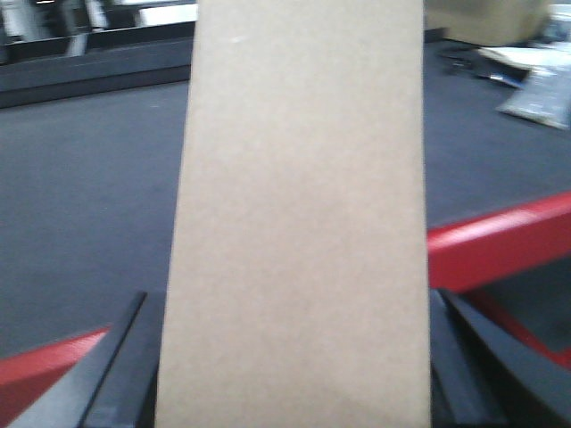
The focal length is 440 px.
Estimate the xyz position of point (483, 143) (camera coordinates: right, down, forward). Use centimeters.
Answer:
(35.3, -10.1, 79.1)

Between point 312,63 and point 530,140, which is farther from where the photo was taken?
point 530,140

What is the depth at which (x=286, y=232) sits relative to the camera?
0.257 feet

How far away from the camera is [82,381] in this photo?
72 mm

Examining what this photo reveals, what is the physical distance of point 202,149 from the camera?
0.266 ft

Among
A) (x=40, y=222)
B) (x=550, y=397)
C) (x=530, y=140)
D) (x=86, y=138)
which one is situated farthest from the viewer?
(x=86, y=138)

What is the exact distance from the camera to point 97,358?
0.078m

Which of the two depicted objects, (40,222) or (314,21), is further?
(40,222)

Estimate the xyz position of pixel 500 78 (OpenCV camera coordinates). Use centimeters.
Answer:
(47.3, -26.7, 97.4)

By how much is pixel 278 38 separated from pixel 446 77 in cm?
109.9

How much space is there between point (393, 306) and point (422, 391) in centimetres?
1.4

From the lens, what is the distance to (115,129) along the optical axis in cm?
92.6

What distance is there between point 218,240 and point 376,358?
0.034 m

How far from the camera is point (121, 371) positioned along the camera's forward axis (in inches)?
2.96

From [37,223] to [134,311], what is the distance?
0.640 m

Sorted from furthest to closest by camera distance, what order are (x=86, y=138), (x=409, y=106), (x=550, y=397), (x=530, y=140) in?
(x=86, y=138), (x=530, y=140), (x=409, y=106), (x=550, y=397)

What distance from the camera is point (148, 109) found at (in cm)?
102.3

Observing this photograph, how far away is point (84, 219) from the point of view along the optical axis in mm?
648

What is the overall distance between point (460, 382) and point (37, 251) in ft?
2.054

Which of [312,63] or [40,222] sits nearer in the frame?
[312,63]

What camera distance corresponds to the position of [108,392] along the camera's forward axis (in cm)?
7.0

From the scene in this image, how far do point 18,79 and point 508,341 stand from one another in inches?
49.46

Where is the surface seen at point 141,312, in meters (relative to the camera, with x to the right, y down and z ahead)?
(-0.030, 0.023, 0.092)
